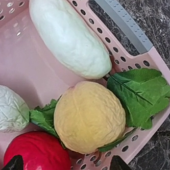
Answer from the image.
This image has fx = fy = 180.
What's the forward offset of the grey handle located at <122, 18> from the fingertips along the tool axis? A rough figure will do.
10 cm along the approach axis.
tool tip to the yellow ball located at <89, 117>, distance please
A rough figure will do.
approx 6 cm
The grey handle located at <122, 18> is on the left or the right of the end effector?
Right, judging by the image.
